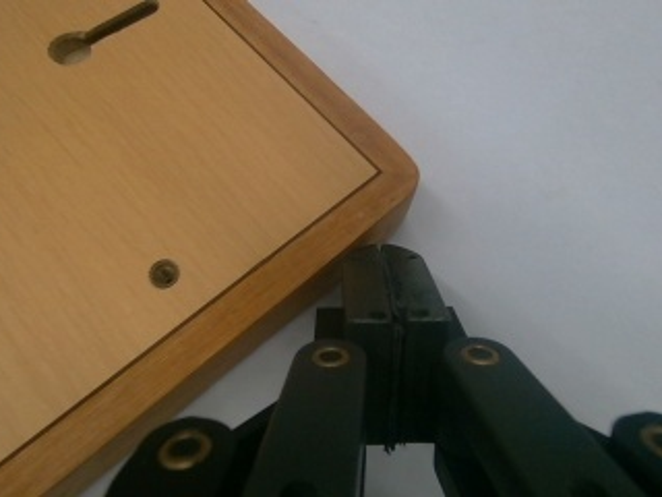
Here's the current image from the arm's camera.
### how much behind point [79, 369] is point [238, 365]
2.5 cm

### From the camera, how far is the board at [358, 222]?
1: 23.3 cm
2: 12.5 cm
2: 12.5 cm

### Of point [189, 423] and point [627, 237], which one is farther from the camera?
1: point [189, 423]
2: point [627, 237]
2: point [627, 237]

### Camera distance of point [42, 458]?
1: 10.2 cm
2: 19.5 cm
3: 37.3 cm
4: 71.4 cm
1: 10.2 cm

### What's the camera depth reading for point [485, 177]?
1: 28.4 cm
2: 4.7 cm
3: 15.6 cm
4: 8.6 cm
3: 15.6 cm

